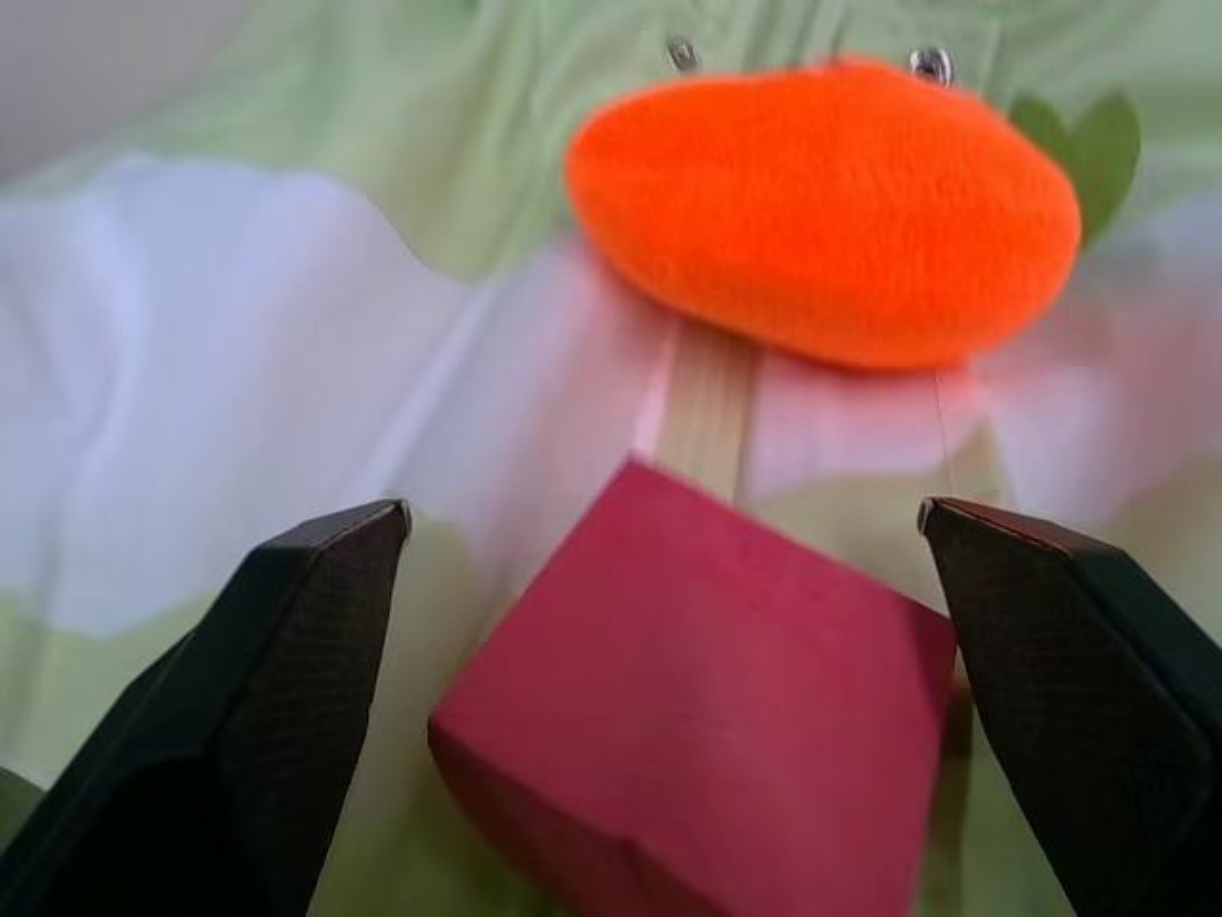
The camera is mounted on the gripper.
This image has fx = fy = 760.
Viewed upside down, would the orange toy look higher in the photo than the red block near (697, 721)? No.
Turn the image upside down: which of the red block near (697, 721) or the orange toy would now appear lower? The orange toy.
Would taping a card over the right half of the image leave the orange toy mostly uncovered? No.
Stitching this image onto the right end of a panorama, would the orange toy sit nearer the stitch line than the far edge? No.
